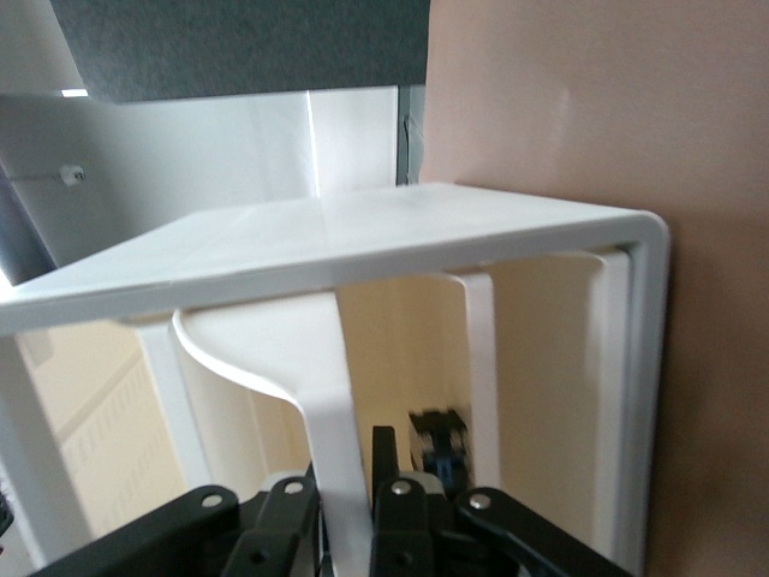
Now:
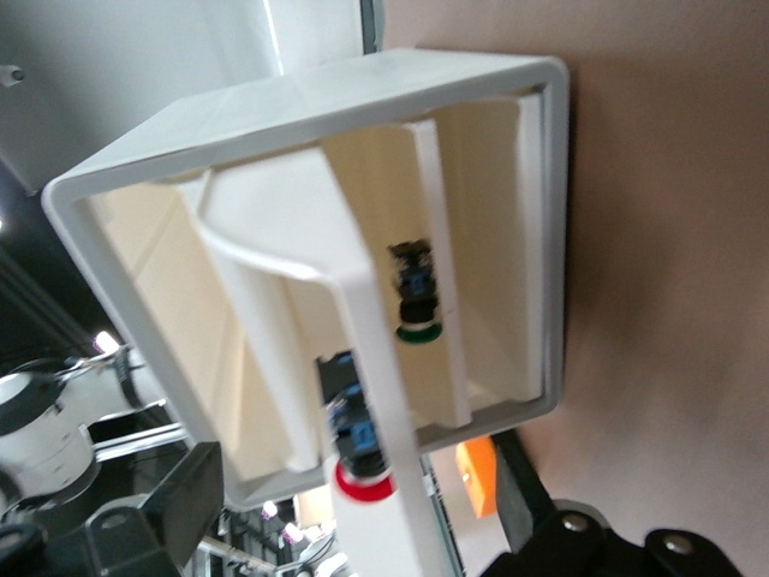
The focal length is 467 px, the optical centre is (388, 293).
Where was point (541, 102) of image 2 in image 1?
[631, 263]
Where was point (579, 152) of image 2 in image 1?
[678, 329]
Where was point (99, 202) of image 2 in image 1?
[31, 340]
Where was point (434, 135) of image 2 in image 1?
[488, 291]
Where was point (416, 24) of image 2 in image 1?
[458, 160]
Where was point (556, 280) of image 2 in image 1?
[636, 490]
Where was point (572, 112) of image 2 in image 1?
[668, 277]
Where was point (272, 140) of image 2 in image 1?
[272, 282]
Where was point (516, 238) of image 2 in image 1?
[578, 423]
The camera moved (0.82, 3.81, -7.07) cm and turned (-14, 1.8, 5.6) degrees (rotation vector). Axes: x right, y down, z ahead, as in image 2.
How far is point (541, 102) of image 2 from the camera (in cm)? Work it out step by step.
Match in image 1: (631, 263)
Lens distortion: small
With the camera's turn undone = (631, 263) rotated by (14, -1.8, -5.6) degrees = (615, 121)
Parallax in x = 615 - 541 = 74 px
Pixels from centre = 615 - 388 = 227 px
Depth = (focal length * move right - pixels from centre * move ahead) / parallax = (467 * 0.82 - 227 * (-7.07)) / 74 = (382.94 - (-1604.89)) / 74 = 1987.83 / 74 = 26.9 cm
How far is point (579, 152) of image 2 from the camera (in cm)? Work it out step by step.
Match in image 1: (678, 329)
Lens distortion: small
With the camera's turn undone = (678, 329) rotated by (14, -1.8, -5.6) degrees = (660, 187)
Parallax in x = 660 - 579 = 81 px
Pixels from centre = 660 - 388 = 272 px
Depth = (focal length * move right - pixels from centre * move ahead) / parallax = (467 * 0.82 - 272 * (-7.07)) / 81 = (382.94 - (-1923.04)) / 81 = 2305.98 / 81 = 28.5 cm
